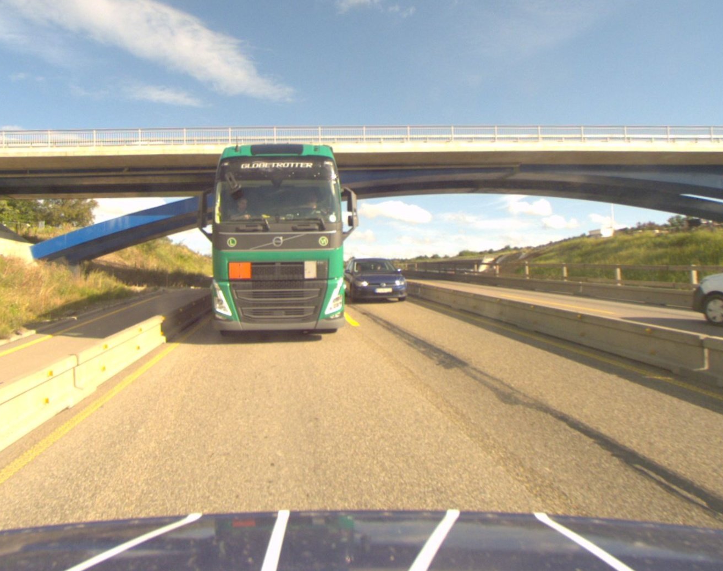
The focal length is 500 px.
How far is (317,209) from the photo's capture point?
11.1 m

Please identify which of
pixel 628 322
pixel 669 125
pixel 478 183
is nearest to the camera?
pixel 628 322

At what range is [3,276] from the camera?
16.8 m

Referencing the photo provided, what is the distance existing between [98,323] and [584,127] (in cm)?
2781

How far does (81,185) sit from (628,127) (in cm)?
3253

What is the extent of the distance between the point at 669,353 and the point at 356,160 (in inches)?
946

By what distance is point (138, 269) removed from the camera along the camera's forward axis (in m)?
39.9

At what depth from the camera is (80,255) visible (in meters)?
31.7

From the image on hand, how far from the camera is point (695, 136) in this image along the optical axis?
103 feet

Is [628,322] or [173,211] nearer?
[628,322]

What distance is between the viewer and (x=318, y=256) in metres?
9.20

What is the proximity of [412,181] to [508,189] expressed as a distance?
30.6 feet

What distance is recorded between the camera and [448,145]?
93.4 ft

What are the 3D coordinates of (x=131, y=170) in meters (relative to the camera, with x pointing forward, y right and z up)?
(27.60, -13.79, 6.79)

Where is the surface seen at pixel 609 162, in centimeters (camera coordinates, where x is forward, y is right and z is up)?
(3250, 1445, 745)

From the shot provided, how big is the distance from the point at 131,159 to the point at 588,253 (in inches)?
2887

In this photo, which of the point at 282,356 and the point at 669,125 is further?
the point at 669,125

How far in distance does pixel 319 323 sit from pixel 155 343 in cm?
300

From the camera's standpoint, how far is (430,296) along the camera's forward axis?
55.2 ft

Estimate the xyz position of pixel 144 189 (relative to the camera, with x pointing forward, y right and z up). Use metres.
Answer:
(32.55, -15.21, 6.64)

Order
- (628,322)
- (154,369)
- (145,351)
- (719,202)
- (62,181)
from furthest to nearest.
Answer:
(719,202) > (62,181) > (628,322) > (145,351) > (154,369)

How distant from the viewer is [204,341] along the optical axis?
990 centimetres

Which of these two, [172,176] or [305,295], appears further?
[172,176]
